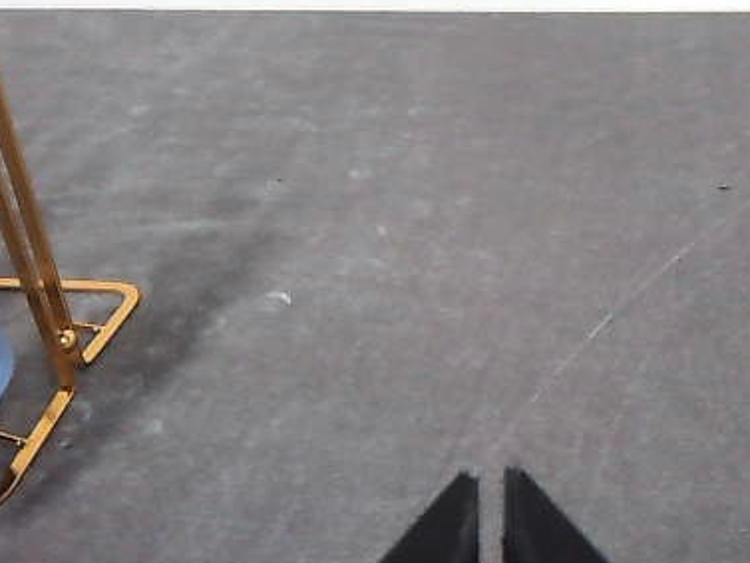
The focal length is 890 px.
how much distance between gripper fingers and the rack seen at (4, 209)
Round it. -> 9 inches
